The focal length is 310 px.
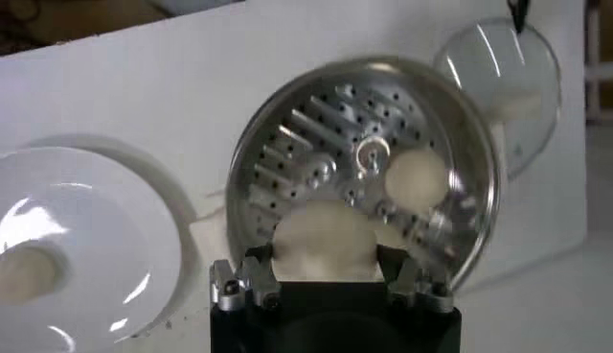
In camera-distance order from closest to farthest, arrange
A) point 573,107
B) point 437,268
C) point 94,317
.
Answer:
1. point 437,268
2. point 94,317
3. point 573,107

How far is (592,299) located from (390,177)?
487 millimetres

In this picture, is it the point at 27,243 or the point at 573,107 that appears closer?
the point at 27,243

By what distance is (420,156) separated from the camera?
0.371 meters

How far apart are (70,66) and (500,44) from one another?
67.3 cm

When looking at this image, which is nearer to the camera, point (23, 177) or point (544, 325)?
point (23, 177)

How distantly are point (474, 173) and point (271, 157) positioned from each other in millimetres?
236

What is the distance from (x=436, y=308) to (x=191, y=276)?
461 mm

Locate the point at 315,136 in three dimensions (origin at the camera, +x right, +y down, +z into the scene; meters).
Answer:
(0.006, -0.047, 0.361)

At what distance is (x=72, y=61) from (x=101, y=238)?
9.98 inches

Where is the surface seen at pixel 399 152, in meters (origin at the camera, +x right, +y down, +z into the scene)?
(0.110, -0.032, 0.384)

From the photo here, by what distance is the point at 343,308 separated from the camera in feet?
0.469

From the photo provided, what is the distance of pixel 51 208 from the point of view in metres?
0.448

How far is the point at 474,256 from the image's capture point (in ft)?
1.153

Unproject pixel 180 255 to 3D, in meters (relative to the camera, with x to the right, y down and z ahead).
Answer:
(-0.200, 0.120, 0.482)

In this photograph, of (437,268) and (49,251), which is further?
(49,251)

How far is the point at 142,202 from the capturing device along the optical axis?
46.5cm

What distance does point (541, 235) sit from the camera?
0.648 m

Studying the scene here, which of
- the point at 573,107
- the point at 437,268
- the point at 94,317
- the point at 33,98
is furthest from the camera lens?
the point at 573,107

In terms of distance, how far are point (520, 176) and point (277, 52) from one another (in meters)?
0.512

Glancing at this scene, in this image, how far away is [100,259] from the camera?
18.77 inches

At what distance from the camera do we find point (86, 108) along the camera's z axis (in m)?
0.437

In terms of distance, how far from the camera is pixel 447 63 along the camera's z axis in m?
0.528
